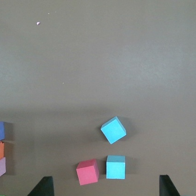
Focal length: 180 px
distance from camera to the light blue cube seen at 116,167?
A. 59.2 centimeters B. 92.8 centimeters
A

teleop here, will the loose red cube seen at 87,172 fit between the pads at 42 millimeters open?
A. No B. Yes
A

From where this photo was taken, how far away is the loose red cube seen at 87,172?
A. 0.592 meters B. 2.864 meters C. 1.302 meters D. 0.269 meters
A

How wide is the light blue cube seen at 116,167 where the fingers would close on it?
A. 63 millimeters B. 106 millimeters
A

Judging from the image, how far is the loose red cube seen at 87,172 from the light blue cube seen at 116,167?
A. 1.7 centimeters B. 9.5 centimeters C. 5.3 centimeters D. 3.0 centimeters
B

